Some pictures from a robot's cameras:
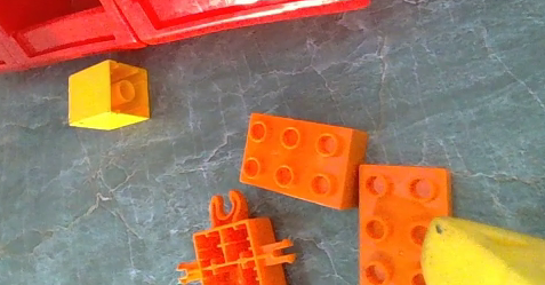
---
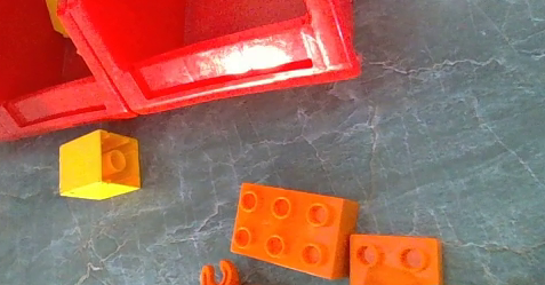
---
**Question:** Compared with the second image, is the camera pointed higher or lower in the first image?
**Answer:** lower

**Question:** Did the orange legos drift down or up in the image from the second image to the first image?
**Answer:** up

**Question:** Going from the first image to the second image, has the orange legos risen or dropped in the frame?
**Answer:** dropped

